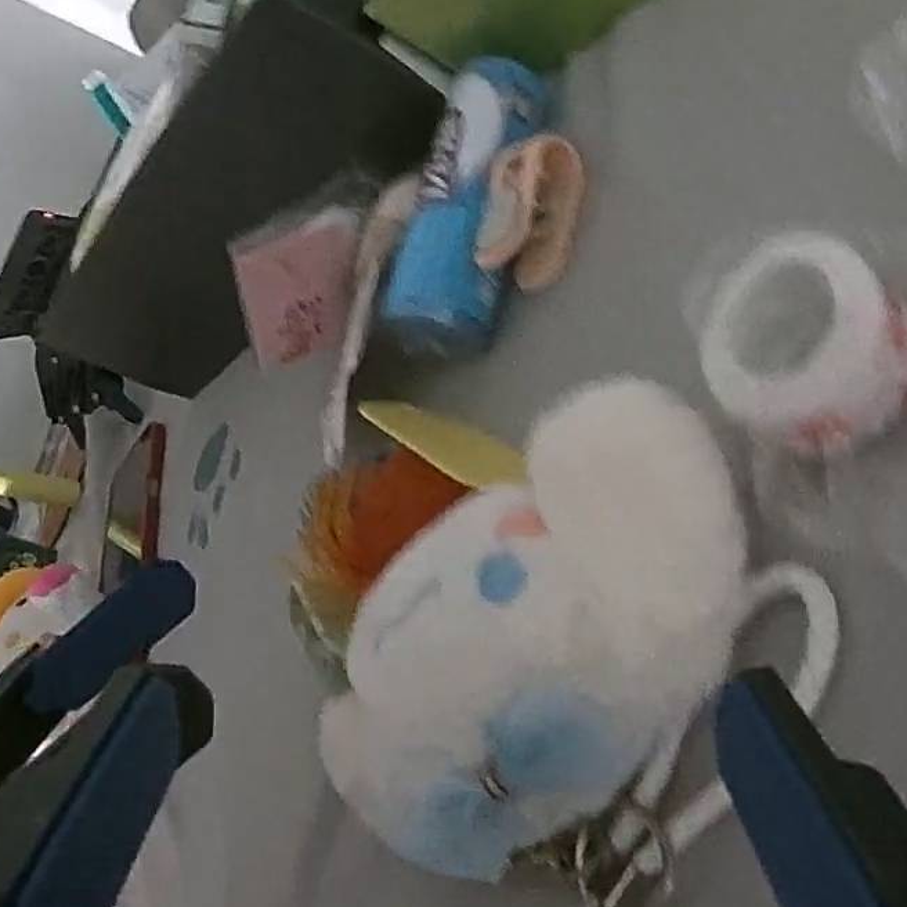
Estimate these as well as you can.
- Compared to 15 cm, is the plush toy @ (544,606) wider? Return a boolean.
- False
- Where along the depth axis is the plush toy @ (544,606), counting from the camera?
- 160 mm.
